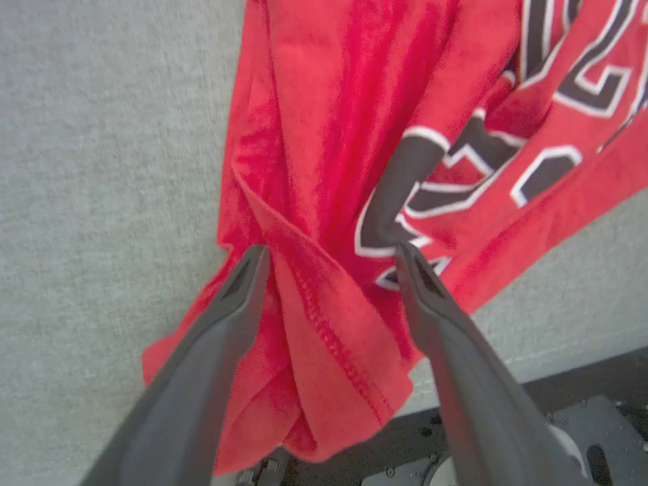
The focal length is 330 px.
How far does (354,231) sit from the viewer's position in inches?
4.77

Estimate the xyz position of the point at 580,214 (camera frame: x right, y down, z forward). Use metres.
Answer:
(0.114, -0.012, 0.144)

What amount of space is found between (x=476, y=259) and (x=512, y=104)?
60mm

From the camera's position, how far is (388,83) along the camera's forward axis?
12.1 centimetres

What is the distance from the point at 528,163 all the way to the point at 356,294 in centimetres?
7.3

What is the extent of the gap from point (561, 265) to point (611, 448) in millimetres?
373

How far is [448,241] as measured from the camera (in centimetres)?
11.6

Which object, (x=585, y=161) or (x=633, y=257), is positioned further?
(x=633, y=257)

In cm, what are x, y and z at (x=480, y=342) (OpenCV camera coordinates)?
(3.4, 2.2, 7.2)

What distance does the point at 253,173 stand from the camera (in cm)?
12.2

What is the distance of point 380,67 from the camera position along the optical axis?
12.2 cm

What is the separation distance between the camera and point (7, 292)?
0.12m

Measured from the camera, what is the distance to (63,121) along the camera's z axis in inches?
4.73

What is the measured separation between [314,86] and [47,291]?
12.5cm

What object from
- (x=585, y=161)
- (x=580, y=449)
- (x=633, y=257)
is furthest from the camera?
(x=580, y=449)

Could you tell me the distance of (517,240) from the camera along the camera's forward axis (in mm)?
138

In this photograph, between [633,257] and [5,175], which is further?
[633,257]

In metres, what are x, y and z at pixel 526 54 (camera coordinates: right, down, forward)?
(0.073, -0.068, 0.114)

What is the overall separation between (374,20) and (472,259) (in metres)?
0.10

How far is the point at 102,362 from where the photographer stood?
125 millimetres

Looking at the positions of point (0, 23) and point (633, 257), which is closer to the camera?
point (0, 23)

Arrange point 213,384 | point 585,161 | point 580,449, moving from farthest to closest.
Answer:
point 580,449
point 585,161
point 213,384

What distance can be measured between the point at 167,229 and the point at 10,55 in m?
0.09
